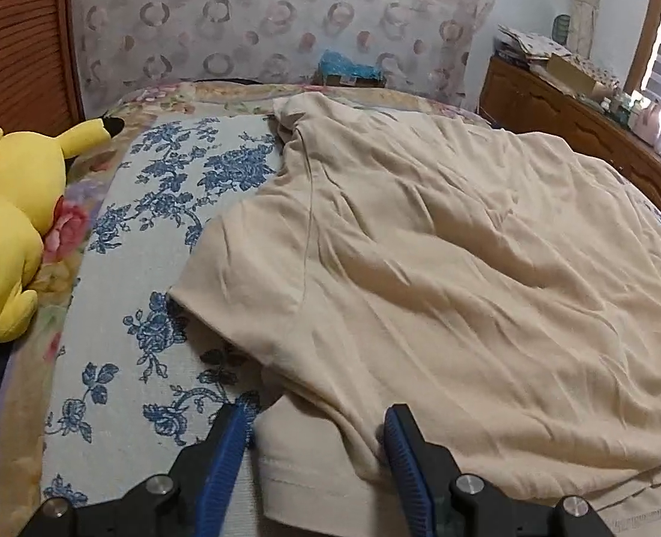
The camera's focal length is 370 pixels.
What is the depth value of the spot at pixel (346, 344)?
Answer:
Around 13.8 cm.
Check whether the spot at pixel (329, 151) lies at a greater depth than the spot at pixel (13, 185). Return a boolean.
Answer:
False
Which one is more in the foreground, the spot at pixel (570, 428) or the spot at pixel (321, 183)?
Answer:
The spot at pixel (570, 428) is in front.
